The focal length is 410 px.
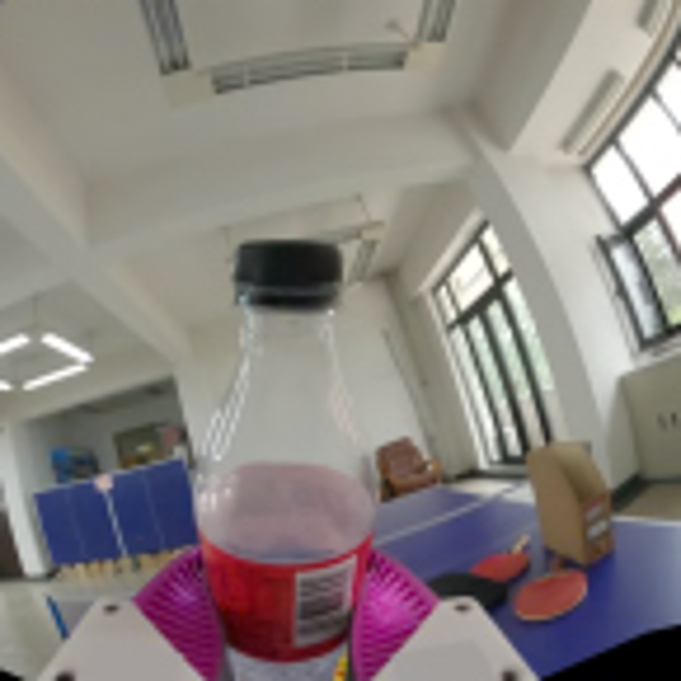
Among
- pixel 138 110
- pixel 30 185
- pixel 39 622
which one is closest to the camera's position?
pixel 30 185

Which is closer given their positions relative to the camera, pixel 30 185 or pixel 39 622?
pixel 30 185

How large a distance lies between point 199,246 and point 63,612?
3.992 meters

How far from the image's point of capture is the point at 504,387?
5022 millimetres

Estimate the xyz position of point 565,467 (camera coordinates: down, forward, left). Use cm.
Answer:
(25.5, 76.0, -49.9)

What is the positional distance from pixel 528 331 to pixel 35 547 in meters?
8.417

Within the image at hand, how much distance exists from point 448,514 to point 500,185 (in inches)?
108.00

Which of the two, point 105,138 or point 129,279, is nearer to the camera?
point 105,138

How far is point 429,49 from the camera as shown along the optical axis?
2022mm

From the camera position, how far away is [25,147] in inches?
68.72

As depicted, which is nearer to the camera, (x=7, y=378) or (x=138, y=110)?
(x=138, y=110)

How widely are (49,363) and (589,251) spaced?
742.9cm

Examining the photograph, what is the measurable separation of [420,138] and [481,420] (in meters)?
4.221

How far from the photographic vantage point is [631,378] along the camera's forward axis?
2584 millimetres

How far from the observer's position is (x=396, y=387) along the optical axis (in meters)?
6.733

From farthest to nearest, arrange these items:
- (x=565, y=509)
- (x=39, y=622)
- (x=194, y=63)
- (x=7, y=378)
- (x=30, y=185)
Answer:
1. (x=7, y=378)
2. (x=39, y=622)
3. (x=194, y=63)
4. (x=30, y=185)
5. (x=565, y=509)

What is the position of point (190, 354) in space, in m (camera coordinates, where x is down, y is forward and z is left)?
(0.195, 6.145, 2.339)

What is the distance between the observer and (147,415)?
765.7cm

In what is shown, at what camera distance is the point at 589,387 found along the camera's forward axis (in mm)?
2719

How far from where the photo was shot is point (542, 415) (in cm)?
427.4

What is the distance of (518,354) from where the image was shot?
4.516 metres

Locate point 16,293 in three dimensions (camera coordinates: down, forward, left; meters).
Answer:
(-0.476, 2.646, 2.679)

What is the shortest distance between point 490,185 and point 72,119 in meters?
3.355
